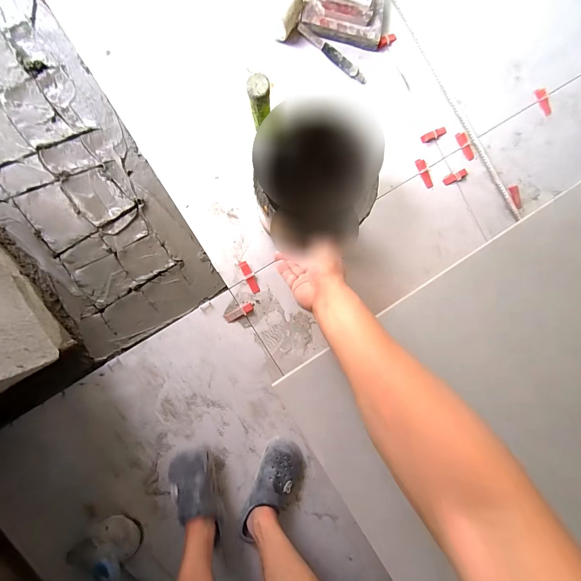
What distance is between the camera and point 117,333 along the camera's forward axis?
721 millimetres

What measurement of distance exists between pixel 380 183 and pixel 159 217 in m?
0.626

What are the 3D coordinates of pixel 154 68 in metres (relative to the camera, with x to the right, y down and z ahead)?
(-0.348, -0.567, 0.728)

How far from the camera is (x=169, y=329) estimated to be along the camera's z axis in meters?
0.732

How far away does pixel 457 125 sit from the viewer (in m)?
0.852

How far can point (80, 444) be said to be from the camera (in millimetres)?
713

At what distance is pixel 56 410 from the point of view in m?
0.691

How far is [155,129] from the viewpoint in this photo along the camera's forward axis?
0.734 metres

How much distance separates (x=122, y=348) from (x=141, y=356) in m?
0.053

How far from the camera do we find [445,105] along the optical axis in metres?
0.848

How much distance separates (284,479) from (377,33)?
120.9 cm

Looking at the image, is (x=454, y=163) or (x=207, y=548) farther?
(x=454, y=163)

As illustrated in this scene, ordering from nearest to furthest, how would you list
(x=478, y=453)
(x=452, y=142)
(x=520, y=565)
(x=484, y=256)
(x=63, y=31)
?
1. (x=520, y=565)
2. (x=478, y=453)
3. (x=484, y=256)
4. (x=63, y=31)
5. (x=452, y=142)

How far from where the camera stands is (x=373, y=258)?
0.835 meters

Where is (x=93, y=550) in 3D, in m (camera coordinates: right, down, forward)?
(-0.419, 0.554, 0.608)

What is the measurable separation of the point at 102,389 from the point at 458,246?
1.071 m

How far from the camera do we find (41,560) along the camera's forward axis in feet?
2.240

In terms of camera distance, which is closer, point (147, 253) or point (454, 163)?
point (147, 253)

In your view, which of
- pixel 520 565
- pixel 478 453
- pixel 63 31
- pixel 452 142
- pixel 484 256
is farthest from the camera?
pixel 452 142

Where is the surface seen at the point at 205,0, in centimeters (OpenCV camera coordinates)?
(-22.1, -75.7, 74.5)

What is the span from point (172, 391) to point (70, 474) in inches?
12.54

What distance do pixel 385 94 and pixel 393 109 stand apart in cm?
4.8
